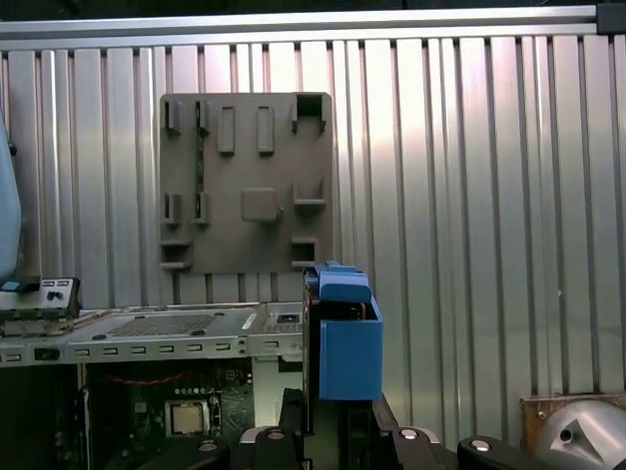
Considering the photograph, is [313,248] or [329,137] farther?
[329,137]

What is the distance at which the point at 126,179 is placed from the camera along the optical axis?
0.475 m

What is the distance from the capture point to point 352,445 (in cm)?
12.5

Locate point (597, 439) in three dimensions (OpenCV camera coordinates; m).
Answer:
(0.311, 0.224, 0.426)

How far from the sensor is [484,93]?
491 mm

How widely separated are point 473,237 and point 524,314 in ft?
0.376

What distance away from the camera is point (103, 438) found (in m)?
0.404

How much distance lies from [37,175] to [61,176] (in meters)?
0.029

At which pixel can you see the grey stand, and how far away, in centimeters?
[247, 146], 47.2 centimeters

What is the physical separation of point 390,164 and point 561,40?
26.8 centimetres

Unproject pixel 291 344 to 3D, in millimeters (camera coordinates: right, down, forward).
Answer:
(-17, 86, 308)

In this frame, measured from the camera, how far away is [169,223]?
0.448 metres

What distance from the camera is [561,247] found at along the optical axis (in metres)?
0.488

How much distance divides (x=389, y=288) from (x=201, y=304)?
8.92 inches

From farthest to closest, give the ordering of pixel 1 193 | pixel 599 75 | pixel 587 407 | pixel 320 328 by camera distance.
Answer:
pixel 599 75 → pixel 587 407 → pixel 1 193 → pixel 320 328

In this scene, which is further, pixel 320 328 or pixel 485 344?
pixel 485 344

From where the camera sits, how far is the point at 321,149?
47.6 cm

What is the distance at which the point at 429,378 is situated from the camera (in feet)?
1.581
